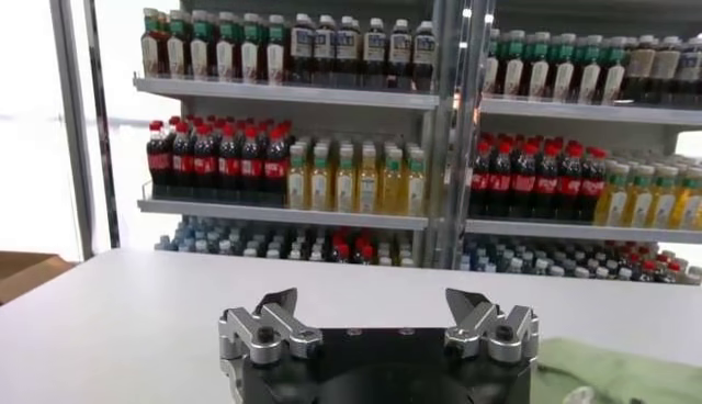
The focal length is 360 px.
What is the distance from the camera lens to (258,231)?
1.326 metres

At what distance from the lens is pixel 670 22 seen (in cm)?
125.8

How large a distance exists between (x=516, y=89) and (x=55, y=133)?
6.816 ft

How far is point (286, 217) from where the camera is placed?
3.629ft

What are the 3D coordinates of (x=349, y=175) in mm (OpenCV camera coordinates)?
(-15, -92, 1099)

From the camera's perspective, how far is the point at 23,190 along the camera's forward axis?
1832 millimetres

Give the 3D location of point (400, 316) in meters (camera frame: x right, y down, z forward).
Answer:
(0.059, 0.141, 0.457)

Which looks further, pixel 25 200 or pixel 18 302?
pixel 25 200

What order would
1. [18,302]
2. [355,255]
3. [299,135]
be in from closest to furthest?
[18,302] → [355,255] → [299,135]

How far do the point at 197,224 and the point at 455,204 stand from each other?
36.58 inches

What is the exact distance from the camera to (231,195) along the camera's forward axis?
112.3 centimetres

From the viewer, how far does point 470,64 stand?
2.962 ft

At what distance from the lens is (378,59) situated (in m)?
1.053

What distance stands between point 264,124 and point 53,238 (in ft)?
5.034

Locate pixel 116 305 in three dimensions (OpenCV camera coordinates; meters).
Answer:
(-0.288, 0.122, 0.433)

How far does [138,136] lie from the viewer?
1.725m

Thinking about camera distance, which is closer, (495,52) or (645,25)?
(495,52)

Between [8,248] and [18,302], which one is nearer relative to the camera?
[18,302]

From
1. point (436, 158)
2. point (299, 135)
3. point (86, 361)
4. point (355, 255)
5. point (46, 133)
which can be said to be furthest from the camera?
point (46, 133)

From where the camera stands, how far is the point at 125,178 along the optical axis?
178.5 centimetres

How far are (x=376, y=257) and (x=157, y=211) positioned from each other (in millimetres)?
717

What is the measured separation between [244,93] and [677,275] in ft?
4.784

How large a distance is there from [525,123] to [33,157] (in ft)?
7.571
